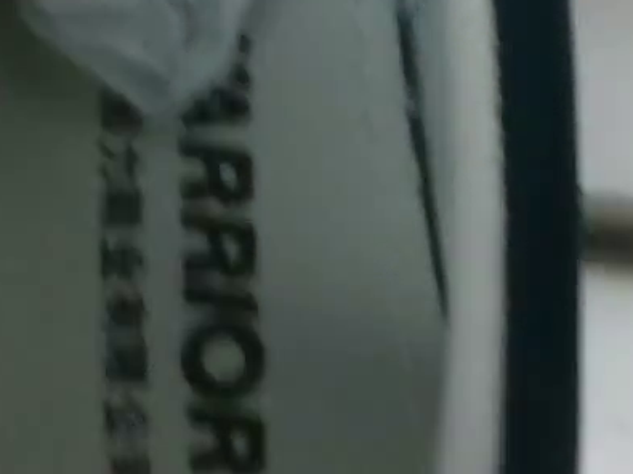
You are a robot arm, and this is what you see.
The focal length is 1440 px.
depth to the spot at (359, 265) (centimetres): 15.6
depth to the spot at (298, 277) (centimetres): 15.6
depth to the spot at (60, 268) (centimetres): 15.5
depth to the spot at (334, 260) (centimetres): 15.6
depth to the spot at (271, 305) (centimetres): 15.5
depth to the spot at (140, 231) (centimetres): 15.7
